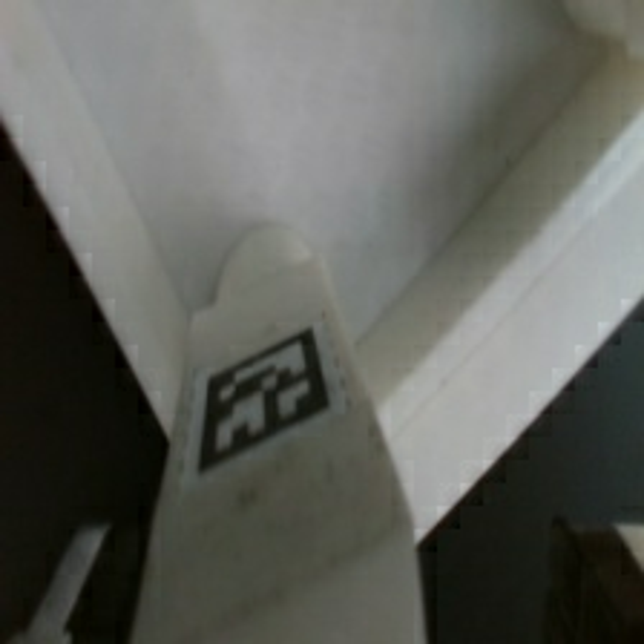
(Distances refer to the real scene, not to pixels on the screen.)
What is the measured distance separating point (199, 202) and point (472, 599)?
0.125 metres

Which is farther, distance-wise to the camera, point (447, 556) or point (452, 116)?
point (447, 556)

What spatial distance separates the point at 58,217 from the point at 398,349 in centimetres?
8.3

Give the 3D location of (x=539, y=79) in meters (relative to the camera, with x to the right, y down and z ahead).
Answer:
(0.063, -0.039, 0.134)

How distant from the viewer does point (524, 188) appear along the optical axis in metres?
0.130

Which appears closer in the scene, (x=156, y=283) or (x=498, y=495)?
(x=156, y=283)

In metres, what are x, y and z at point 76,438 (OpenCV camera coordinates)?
(-0.074, 0.020, 0.134)

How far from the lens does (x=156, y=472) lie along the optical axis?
0.460ft

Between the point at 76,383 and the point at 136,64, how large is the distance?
2.14 inches

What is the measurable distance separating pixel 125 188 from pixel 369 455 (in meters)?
0.091

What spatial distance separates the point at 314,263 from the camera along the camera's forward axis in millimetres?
105

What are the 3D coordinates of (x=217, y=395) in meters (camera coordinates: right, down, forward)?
(-0.019, 0.007, 0.077)

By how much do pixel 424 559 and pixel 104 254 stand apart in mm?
118

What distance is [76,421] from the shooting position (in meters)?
0.133

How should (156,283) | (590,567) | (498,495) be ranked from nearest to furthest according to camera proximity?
1. (590,567)
2. (156,283)
3. (498,495)

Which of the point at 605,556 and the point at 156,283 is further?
the point at 156,283

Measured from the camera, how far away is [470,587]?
16.8cm

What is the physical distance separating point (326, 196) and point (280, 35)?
2.8cm

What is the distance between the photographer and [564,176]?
12.0 centimetres

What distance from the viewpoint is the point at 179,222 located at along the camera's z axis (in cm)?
12.5

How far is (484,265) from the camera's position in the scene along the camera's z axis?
0.398ft

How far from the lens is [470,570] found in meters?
0.166

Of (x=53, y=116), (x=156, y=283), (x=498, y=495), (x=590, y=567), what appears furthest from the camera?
(x=498, y=495)
